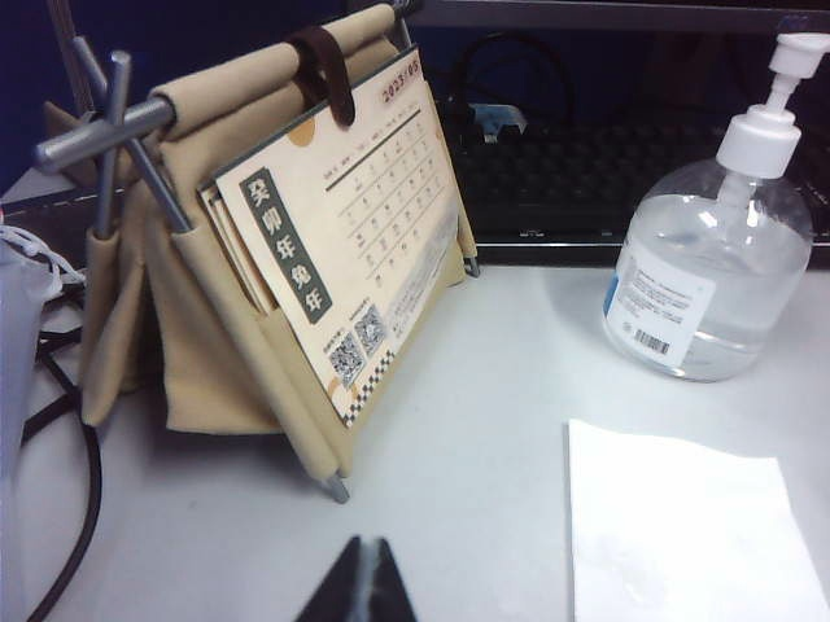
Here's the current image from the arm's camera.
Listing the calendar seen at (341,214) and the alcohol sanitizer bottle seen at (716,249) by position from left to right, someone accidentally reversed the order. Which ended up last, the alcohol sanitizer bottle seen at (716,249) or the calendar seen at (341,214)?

the calendar

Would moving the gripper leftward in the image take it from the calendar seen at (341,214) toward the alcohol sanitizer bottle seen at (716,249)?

no

